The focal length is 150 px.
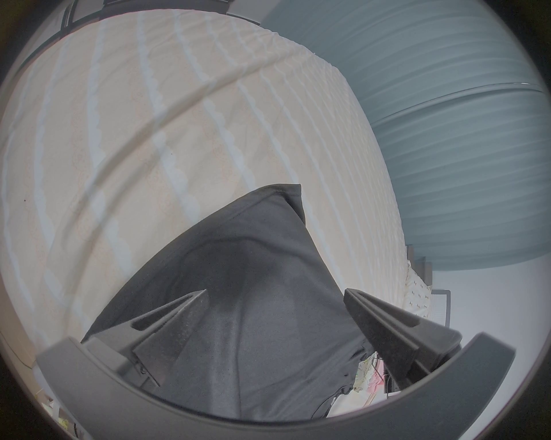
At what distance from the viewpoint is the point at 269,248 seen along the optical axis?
0.573ft

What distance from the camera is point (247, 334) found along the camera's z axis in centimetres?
14.4

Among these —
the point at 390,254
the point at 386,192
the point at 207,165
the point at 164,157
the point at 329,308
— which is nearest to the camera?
the point at 164,157

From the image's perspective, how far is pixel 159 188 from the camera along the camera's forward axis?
0.384 ft

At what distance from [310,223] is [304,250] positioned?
0.167 feet

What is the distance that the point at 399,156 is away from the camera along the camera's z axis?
95.2 cm

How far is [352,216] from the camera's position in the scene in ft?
1.132

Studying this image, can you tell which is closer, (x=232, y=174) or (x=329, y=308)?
(x=232, y=174)

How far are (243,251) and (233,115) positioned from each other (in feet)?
0.584

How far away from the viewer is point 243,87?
19.0cm

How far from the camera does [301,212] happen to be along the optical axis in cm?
21.7

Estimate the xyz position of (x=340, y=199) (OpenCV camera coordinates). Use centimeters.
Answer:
(14.5, -4.6, 31.4)

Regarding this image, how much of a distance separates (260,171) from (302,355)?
292 millimetres

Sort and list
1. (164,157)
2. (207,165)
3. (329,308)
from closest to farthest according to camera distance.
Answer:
(164,157)
(207,165)
(329,308)

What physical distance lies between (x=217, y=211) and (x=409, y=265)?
1596mm

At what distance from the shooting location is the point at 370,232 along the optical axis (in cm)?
42.4

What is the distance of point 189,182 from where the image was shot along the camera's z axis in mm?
135

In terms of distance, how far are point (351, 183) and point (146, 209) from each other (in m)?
0.428

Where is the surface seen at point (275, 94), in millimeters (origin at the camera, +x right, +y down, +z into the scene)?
(3, -242, 235)

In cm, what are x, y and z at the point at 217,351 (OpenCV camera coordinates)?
(-6.1, 14.1, 12.1)

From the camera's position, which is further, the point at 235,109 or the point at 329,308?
the point at 329,308

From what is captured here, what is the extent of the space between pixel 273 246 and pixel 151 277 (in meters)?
0.132

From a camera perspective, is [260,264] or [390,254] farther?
[390,254]
